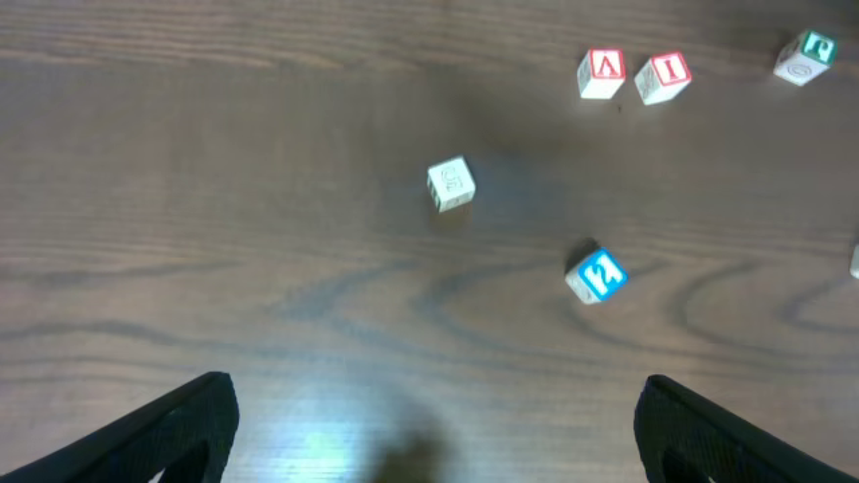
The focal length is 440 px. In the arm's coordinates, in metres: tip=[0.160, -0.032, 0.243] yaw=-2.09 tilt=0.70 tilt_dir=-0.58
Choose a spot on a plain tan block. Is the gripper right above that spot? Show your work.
Plain tan block: at (451, 184)
Going straight down, the gripper lands at: (412, 361)
Offset right in the picture ≈ 0.027 m
Offset up in the picture ≈ 0.135 m
Picture right, in the arm's axes = (cos(yaw), sin(yaw)) = (cos(-2.09), sin(-2.09)) = (-0.496, -0.868)
Picture up, in the arm's axes = (-sin(yaw), cos(yaw)) = (0.868, -0.496)
Move = offset right * picture right + offset up * picture up = 0.027 * (-0.496, -0.868) + 0.135 * (0.868, -0.496) = (0.104, -0.090) m
Goal = tip + move = (0.160, -0.032) + (0.104, -0.090) = (0.264, -0.122) m
Length of the move = sqrt(0.104^2 + (-0.090)^2) = 0.138 m
Lined up (within 0.02 m)? 0.138 >= 0.02, so no
